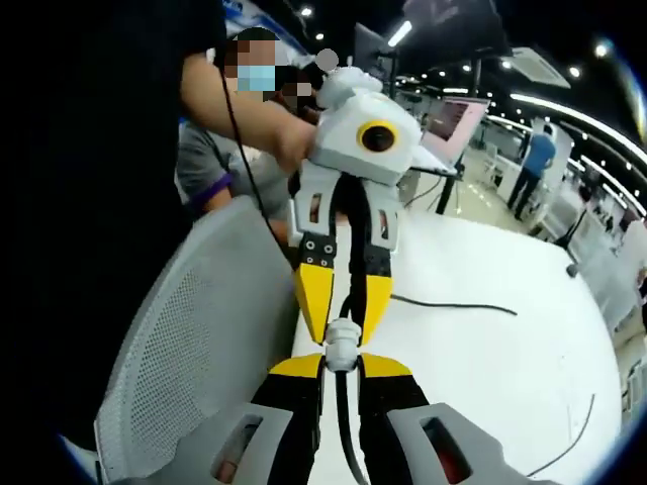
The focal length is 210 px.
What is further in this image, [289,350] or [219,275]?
[289,350]

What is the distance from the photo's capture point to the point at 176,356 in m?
0.150

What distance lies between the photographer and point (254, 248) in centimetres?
29.1

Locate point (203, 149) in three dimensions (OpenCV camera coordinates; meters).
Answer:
(-0.312, -0.245, 0.403)

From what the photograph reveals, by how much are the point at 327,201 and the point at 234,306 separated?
0.613 ft

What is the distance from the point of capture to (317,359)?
3.91 inches

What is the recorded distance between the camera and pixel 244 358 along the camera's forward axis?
0.234m

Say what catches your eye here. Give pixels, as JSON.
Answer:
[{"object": "black cable", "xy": [346, 429]}]

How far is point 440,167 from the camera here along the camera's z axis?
50.4cm

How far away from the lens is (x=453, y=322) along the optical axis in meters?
0.314

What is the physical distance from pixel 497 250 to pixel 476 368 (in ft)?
1.343

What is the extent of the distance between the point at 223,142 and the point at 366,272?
19.74 inches

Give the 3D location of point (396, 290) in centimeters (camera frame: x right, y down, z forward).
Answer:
(11.2, 7.1, 36.3)

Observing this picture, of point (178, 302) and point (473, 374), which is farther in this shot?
point (473, 374)

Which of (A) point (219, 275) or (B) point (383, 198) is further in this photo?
(A) point (219, 275)

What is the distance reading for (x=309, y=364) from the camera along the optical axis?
91mm

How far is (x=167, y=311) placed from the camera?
0.512 feet

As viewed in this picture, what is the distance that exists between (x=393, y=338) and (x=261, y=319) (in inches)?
7.66
